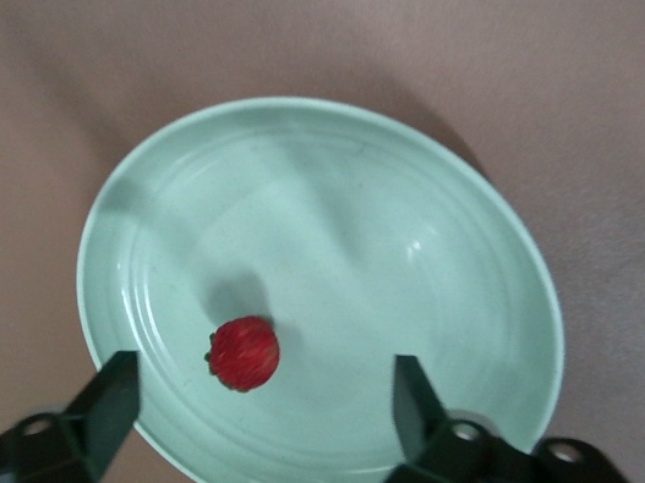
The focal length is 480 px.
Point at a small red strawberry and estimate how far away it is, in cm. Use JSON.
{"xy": [241, 358], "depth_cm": 20.0}
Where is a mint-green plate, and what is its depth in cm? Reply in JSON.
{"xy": [315, 215], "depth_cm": 19.8}
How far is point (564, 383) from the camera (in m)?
0.20
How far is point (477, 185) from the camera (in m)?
0.15
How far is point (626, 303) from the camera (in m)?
0.18
